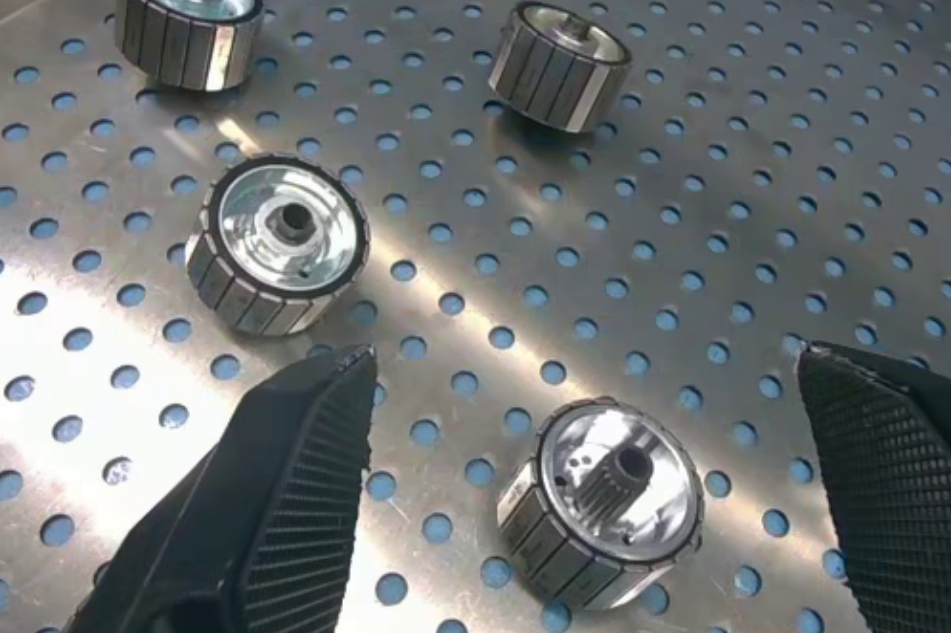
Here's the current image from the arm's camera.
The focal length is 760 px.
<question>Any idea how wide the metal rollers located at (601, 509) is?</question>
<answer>approx. 4.3 cm</answer>
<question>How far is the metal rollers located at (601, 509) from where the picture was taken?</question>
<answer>approx. 14.5 cm</answer>
